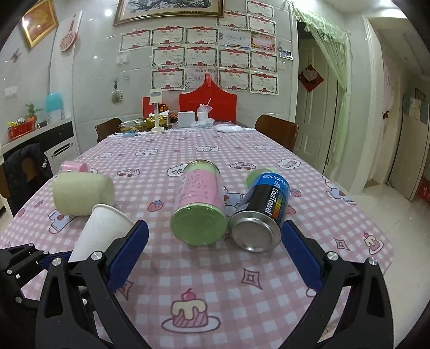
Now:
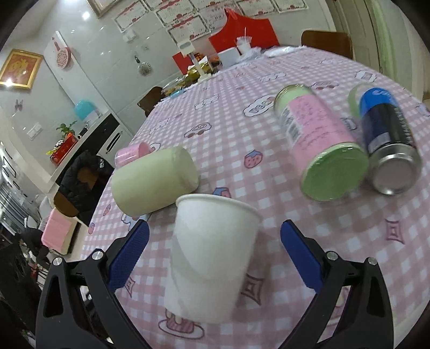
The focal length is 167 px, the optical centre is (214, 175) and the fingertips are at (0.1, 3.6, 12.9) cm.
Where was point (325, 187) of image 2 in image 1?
[188, 231]
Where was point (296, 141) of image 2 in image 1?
[176, 197]
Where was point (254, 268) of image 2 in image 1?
[129, 274]
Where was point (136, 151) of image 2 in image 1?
[78, 168]
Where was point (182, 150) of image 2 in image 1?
[109, 179]
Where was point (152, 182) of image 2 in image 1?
[81, 192]
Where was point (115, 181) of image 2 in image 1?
[56, 181]
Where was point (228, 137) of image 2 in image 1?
[146, 186]
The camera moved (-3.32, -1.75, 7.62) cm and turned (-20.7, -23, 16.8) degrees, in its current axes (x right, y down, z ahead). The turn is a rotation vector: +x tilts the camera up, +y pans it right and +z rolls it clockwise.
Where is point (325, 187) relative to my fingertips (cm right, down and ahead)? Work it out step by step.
Match in image 1: (188, 231)
Lens distortion: too large to triangulate
Estimated depth ≈ 11.3 cm
Right of the camera ≈ 9.0 cm
Down from the camera ≈ 1.0 cm
From the fingertips = (right, down, depth) − fingertips = (9.0, 1.0, 11.3) − (0.1, 3.6, 12.9) = (8.9, -2.6, -1.6) cm
Between the fingers? no
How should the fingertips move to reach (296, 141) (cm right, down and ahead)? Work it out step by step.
Match in image 1: (176, 197)
Lens distortion: too large to triangulate
Estimated depth ≈ 12.5 cm
Right of the camera ≈ 6.8 cm
Down from the camera ≈ -2.8 cm
From the fingertips = (right, down, depth) − fingertips = (6.8, -2.8, 12.5) − (0.1, 3.6, 12.9) = (6.7, -6.4, -0.4) cm
Between the fingers? no
